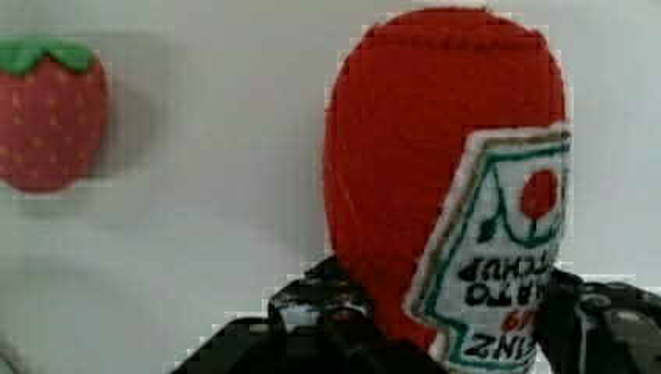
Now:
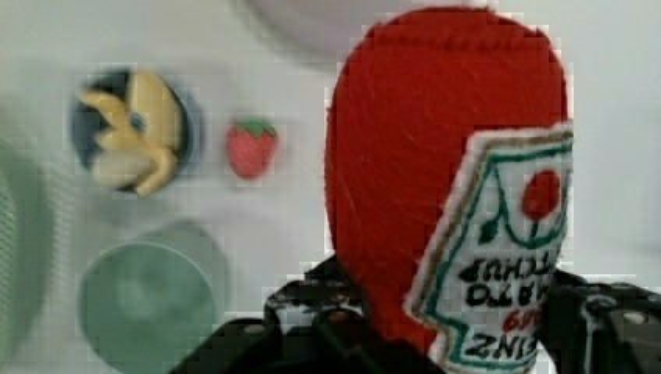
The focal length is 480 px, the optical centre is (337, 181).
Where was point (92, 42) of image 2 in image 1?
out of view
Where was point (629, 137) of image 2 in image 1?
out of view
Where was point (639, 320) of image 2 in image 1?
on the gripper
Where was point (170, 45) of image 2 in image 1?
out of view
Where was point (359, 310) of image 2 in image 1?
on the gripper
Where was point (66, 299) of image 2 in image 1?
out of view
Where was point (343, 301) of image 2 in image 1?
on the gripper
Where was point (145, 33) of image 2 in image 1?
out of view
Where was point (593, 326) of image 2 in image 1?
on the gripper
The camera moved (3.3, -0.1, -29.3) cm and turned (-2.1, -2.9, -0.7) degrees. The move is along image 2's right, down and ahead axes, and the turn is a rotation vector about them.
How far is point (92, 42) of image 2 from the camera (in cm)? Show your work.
Match in image 1: out of view, so can't triangulate
Depth by eye ≈ 45.0 cm
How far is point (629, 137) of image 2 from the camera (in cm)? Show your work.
Match in image 1: out of view, so can't triangulate
Depth by eye ≈ 44.9 cm
